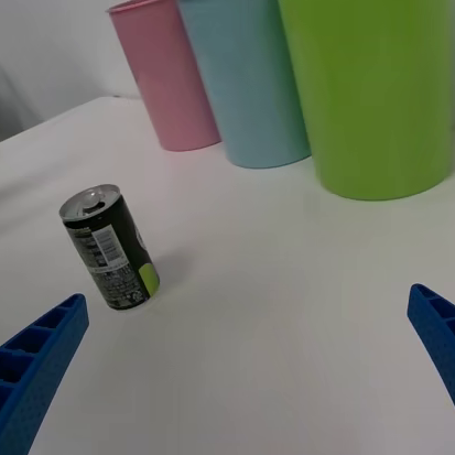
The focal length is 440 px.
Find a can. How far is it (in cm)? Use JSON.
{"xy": [101, 226], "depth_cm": 34.4}
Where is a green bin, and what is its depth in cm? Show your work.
Pixel: (370, 55)
Edges: (299, 92), (450, 57)
Apparent span = √((450 − 299)² + (92 − 57)²) = 155 px
True span ≈ 14.1 cm
Depth = focal length × true span / apparent span = 440 × 14.1 / 155 = 40.0 cm
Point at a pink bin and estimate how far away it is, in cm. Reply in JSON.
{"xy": [153, 38], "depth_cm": 58.4}
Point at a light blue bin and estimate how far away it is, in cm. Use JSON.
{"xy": [239, 47], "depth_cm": 48.2}
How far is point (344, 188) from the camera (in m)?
0.45
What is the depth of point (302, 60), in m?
0.41
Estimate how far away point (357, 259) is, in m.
0.37
